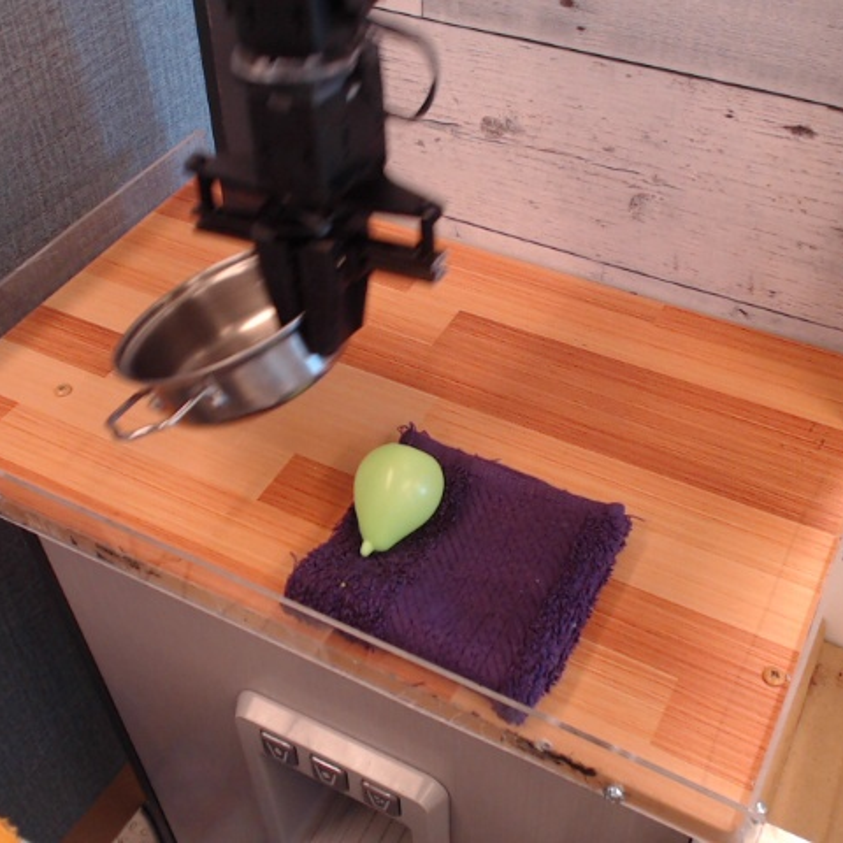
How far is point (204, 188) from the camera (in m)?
0.396
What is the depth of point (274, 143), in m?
0.359
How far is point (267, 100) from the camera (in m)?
0.350
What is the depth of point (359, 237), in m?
0.380
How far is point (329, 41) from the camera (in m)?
0.340
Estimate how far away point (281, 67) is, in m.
0.337
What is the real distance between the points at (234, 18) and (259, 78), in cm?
2.9
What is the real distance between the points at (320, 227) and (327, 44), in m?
0.069
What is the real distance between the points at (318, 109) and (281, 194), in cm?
3.6
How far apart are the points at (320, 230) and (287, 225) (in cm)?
1.3
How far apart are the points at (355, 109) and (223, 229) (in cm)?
7.2
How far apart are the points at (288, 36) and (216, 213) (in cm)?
8.5
